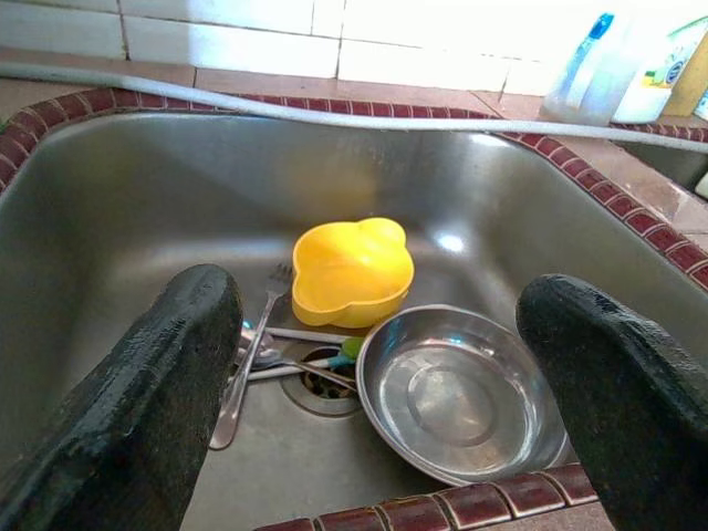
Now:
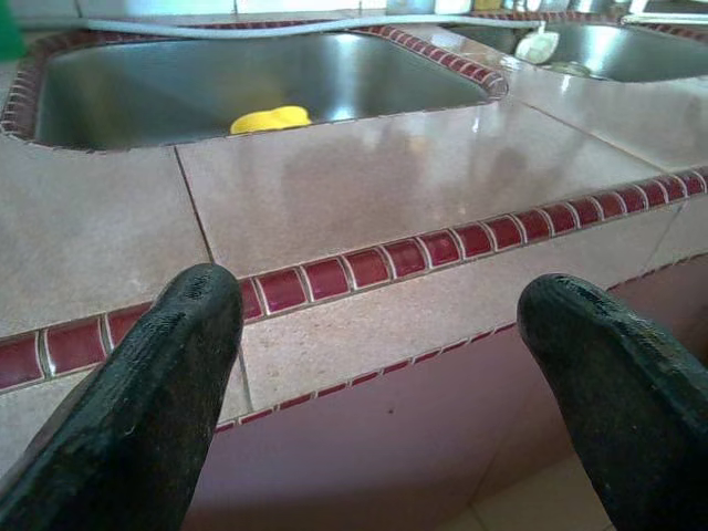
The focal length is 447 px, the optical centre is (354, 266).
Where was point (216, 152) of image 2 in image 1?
out of view
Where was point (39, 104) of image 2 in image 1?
out of view
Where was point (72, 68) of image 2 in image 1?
[84, 145]
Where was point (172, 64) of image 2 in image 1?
[232, 146]
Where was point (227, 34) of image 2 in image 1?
[318, 118]
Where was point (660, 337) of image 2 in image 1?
on the gripper
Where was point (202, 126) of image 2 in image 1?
[259, 226]
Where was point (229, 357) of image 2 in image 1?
on the gripper
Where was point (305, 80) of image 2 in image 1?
[412, 184]
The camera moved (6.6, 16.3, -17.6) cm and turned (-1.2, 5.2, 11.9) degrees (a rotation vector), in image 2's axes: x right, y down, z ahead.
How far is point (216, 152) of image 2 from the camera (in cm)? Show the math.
Same point in image 1: out of view, so can't triangulate
Depth by eye ≈ 27.6 cm
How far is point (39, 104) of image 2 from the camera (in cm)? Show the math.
Same point in image 1: out of view, so can't triangulate
Depth by eye ≈ 34.8 cm
